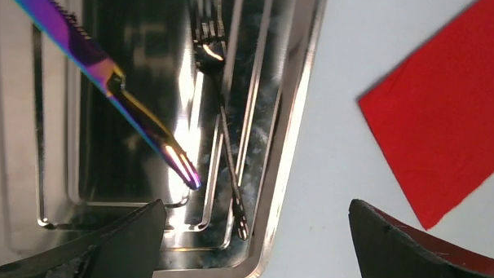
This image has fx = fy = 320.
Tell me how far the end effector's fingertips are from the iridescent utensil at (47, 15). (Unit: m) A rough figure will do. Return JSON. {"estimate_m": 0.18}
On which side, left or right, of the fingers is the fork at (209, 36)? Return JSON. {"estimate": "left"}
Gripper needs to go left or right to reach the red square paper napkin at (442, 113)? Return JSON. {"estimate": "right"}
